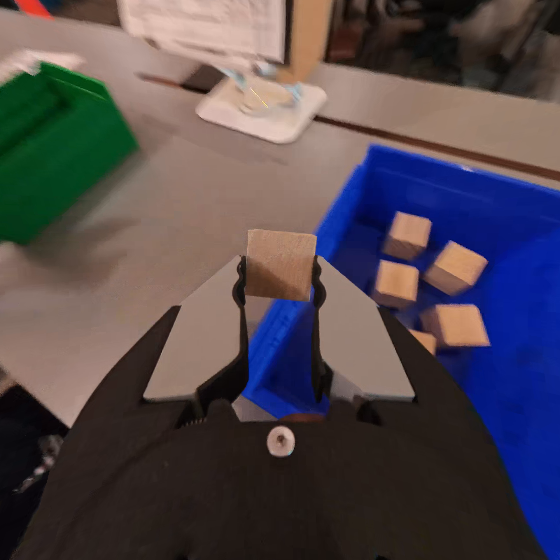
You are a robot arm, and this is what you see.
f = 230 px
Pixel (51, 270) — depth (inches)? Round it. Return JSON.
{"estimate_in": 14}

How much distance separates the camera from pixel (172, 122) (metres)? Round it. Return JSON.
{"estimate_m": 0.48}

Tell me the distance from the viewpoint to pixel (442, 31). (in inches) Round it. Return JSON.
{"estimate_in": 63}

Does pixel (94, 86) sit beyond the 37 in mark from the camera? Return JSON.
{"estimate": false}

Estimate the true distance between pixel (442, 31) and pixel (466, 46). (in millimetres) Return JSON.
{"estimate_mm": 263}

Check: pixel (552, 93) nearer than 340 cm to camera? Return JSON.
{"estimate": true}

